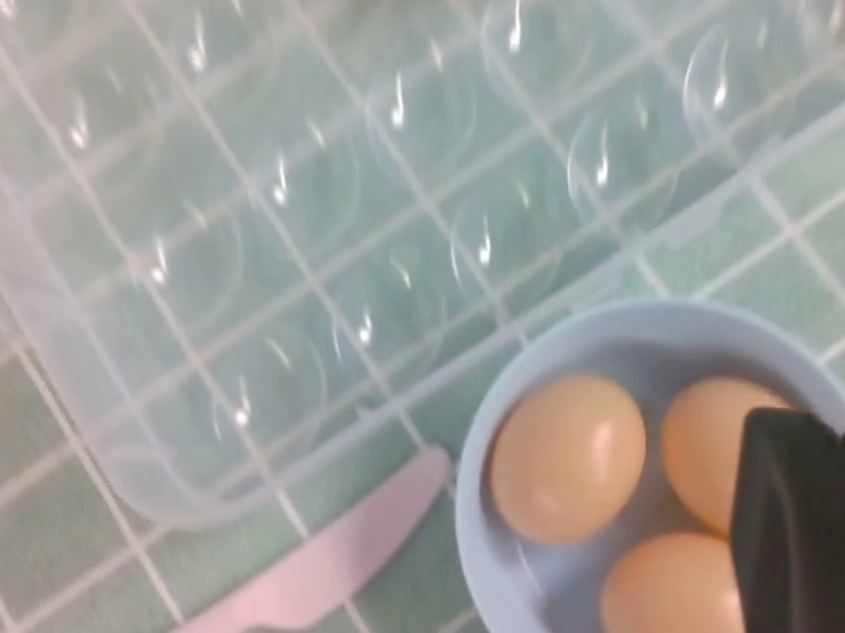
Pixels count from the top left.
Input: Give me the depth of the bowl. Answer in a sentence.
Output: Relative to the camera, the bowl sits at a depth of 30.7 cm.
Input: Please work out how wide the tan egg seen at <568, 451> is. Answer in a sentence.
Output: Width-wise, the tan egg seen at <568, 451> comes in at 4.5 cm.
